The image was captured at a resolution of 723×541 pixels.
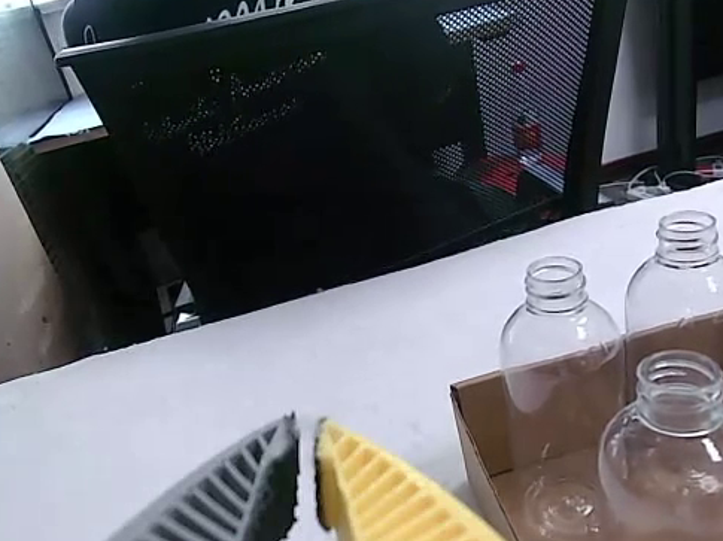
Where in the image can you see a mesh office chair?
(364, 125)

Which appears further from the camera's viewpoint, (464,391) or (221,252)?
(221,252)

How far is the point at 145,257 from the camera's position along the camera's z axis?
226.6 centimetres

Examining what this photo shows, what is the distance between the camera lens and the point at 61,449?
16.53 inches

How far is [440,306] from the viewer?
1.534ft

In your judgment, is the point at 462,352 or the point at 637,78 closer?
the point at 462,352

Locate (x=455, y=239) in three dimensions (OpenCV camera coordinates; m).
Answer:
(0.110, -0.037, 0.790)

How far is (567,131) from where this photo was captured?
2.440ft

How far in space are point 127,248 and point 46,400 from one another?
185.4cm

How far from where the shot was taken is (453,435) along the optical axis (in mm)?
349

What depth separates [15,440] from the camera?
17.35 inches

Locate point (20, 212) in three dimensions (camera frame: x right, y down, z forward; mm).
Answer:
(-883, -150, 1739)

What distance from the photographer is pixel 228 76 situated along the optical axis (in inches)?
24.16

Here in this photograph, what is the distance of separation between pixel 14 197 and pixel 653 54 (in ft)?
6.962

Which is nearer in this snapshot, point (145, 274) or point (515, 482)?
point (515, 482)

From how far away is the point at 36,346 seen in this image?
163.5 centimetres

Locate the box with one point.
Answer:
(482, 435)

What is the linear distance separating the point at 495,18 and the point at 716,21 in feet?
6.661

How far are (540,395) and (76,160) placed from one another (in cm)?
211.1
